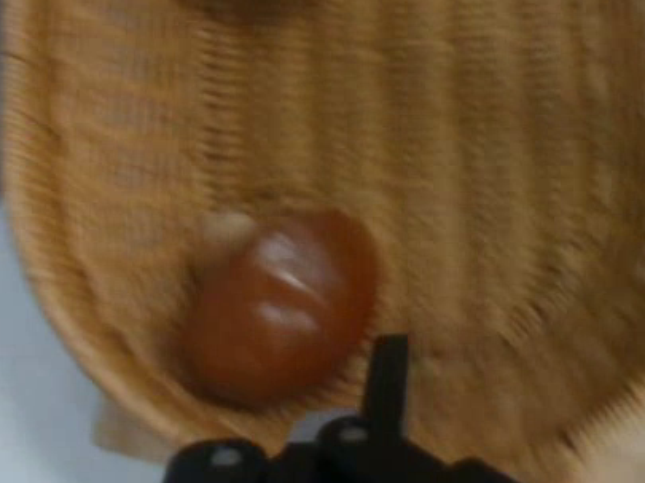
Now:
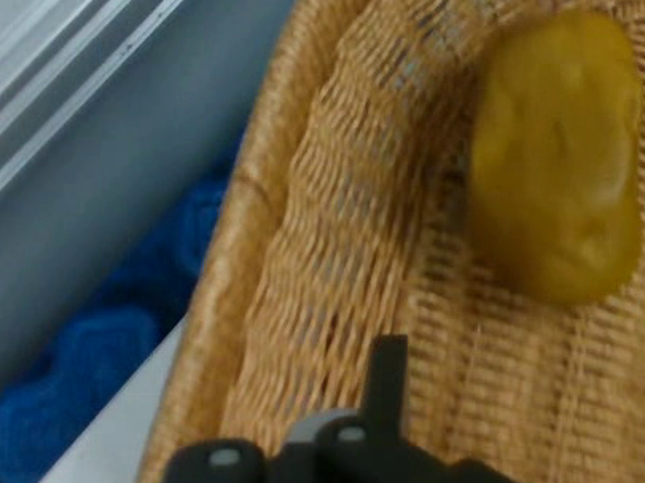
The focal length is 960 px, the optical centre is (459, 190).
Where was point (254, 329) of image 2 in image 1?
[64, 52]
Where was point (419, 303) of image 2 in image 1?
[203, 30]
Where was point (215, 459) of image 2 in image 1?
on the gripper
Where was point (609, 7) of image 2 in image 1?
out of view
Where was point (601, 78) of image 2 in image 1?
out of view
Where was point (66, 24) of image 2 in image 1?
out of view
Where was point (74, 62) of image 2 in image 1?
out of view
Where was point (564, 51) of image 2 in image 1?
out of view
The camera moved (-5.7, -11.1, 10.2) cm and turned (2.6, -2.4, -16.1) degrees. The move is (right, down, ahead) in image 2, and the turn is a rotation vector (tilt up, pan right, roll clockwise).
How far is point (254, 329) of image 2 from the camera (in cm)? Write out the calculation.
In image 1: (64, 52)
Lens distortion: small
Corrected for the turn = (64, 52) rotated by (-2.6, 2.4, 16.1) degrees = (159, 1)
Parallax in y = 1 − 329 = -328 px
Pixels from centre = 1 − 190 = -189 px
Depth = (focal length × move down − pixels from centre × move ahead) ÷ parallax = (960 × (-11.1) − (-189) × 10.2) ÷ (-328) = (-10656 − (-1927.8)) ÷ (-328) = -8728.2 ÷ (-328) = 26.6 cm
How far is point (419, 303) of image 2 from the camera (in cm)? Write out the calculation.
In image 1: (203, 30)
Lens distortion: small
Corrected for the turn = (203, 30) rotated by (-2.6, 2.4, 16.1) degrees = (294, 17)
Parallax in y = 17 − 303 = -286 px
Pixels from centre = 17 − 190 = -173 px
Depth = (focal length × move down − pixels from centre × move ahead) ÷ parallax = (960 × (-11.1) − (-173) × 10.2) ÷ (-286) = (-10656 − (-1764.6)) ÷ (-286) = -8891.4 ÷ (-286) = 31.1 cm
